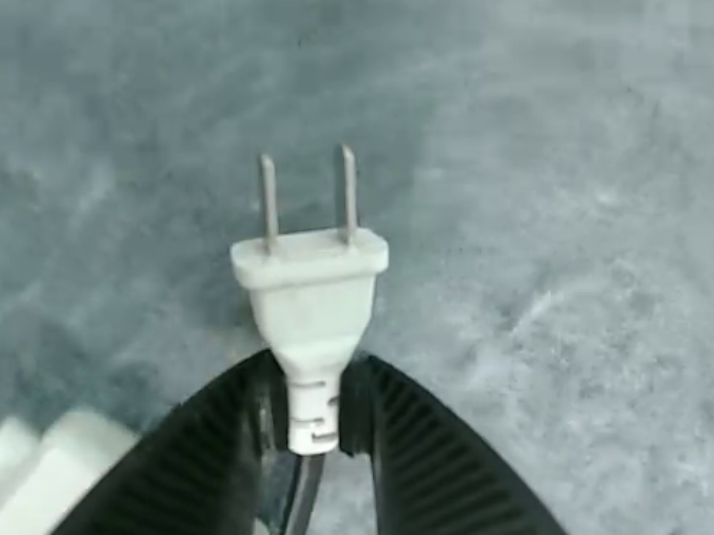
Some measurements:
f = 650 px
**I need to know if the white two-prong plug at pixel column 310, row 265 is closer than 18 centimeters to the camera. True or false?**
true

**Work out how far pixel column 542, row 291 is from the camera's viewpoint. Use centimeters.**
about 15.2 centimeters

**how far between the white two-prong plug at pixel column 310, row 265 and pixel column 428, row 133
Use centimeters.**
about 5.2 centimeters

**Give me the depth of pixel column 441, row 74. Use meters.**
about 0.146 meters

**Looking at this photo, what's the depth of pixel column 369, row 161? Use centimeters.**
about 14.8 centimeters

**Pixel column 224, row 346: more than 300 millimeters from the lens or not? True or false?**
false

